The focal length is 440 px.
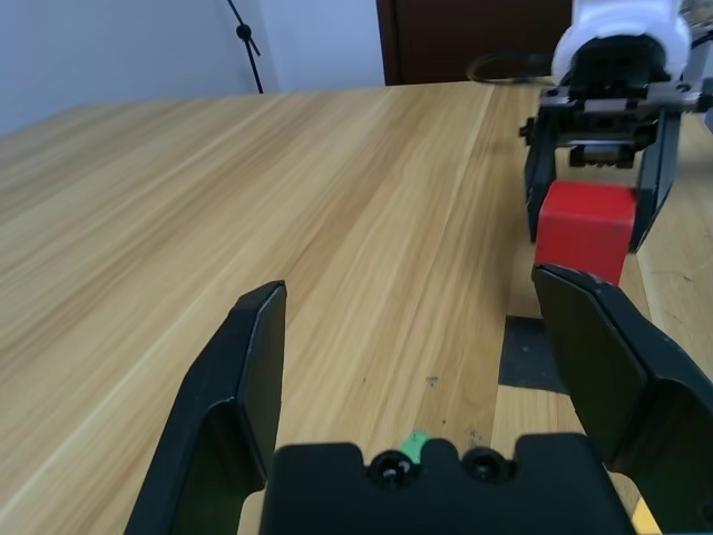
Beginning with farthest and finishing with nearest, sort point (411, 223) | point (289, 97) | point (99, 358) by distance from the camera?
point (289, 97) > point (411, 223) > point (99, 358)

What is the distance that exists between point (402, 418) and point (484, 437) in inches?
1.61

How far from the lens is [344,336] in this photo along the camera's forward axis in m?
0.280

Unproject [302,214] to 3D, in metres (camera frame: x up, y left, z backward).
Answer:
(0.049, 0.052, -0.414)

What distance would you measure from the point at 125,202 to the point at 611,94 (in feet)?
1.550

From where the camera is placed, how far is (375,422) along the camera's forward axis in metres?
0.226

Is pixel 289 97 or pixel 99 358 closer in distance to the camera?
pixel 99 358

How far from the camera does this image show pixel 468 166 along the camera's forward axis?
1.462 feet

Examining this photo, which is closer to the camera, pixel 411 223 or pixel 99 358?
pixel 99 358

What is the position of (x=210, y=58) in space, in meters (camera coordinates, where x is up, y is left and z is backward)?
(0.665, 0.472, -1.395)

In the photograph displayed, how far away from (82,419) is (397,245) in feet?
0.789

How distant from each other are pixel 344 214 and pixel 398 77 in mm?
1478

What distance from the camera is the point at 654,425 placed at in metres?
0.075

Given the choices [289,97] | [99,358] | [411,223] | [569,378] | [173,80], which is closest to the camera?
[569,378]

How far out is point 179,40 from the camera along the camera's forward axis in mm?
1260

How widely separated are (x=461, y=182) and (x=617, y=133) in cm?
18.4

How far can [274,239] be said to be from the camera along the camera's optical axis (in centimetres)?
38.5

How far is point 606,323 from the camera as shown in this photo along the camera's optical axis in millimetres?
86

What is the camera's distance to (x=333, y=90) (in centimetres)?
73.1

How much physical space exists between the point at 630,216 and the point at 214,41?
151.9cm

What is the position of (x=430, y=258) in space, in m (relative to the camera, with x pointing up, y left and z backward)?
(0.007, -0.055, -0.335)

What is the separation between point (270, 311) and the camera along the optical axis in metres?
0.105

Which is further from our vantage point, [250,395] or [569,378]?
[569,378]
